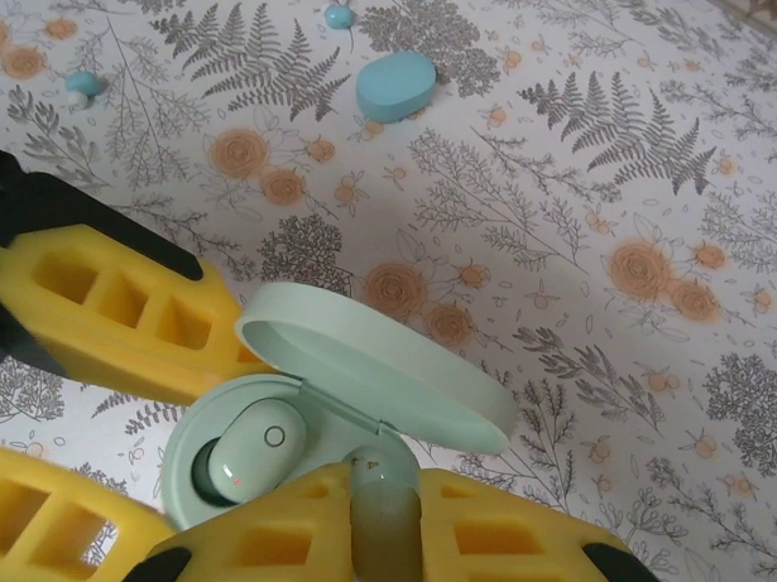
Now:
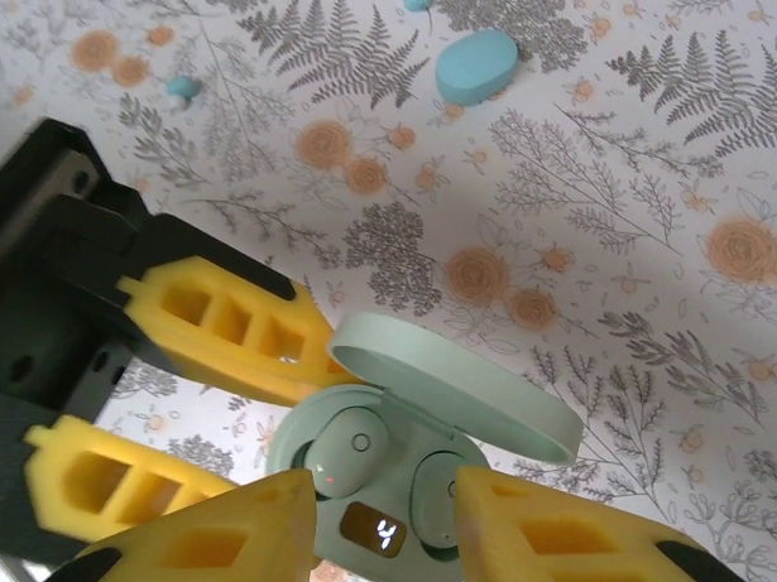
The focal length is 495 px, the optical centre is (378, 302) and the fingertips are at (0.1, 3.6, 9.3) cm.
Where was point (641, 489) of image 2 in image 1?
[555, 501]
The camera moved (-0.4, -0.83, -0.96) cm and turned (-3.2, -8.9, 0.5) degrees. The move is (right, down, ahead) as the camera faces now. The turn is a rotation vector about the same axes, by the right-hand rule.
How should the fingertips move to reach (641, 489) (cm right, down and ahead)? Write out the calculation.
Same point in image 1: (555, 501)
Lens distortion: small
Corrected for the turn = (555, 501) rotated by (3.2, 8.9, -0.5) degrees = (644, 480)
Disparity in y = 480 - 489 = -9 px, too small to triangulate
Estimated depth ≈ 28.6 cm
Right of the camera ≈ 15.4 cm
Down from the camera ≈ 10.9 cm
From the fingertips = (right, down, depth) - fingertips = (15.4, 10.9, 28.6) - (0.1, 3.6, 9.3) = (15.3, 7.3, 19.3) cm
Between the fingers? no
